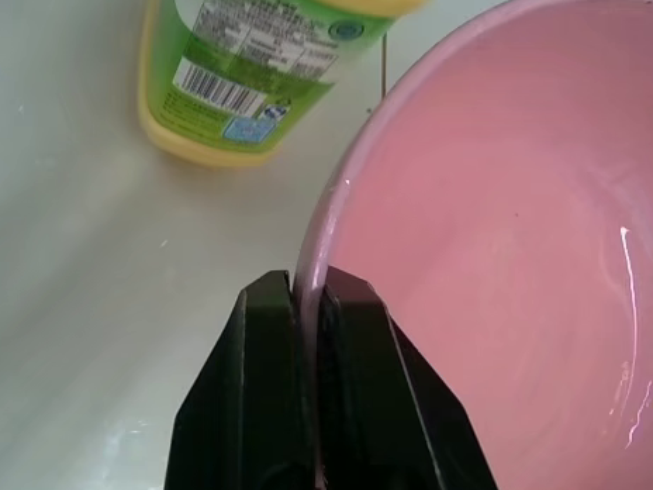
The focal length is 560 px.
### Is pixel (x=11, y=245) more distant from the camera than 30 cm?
Nope.

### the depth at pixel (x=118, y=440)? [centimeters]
19.7 cm.

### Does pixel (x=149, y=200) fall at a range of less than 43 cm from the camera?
Yep.

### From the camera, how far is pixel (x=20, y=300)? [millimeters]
190 mm.

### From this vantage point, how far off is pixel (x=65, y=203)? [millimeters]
203 mm.

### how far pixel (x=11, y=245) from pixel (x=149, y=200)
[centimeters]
5.3 cm.

